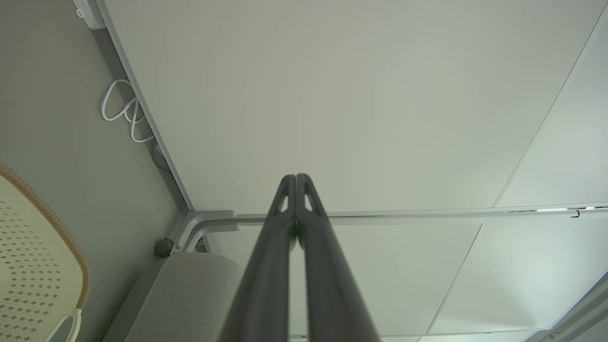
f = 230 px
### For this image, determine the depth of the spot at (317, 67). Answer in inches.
23.8 inches

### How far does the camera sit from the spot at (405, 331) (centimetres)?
146.6 centimetres

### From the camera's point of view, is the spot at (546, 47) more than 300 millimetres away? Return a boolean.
true

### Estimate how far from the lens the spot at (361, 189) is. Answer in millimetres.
845 millimetres

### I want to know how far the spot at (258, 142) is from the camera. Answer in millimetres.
735 millimetres

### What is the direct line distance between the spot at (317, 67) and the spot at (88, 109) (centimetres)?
59.0 centimetres

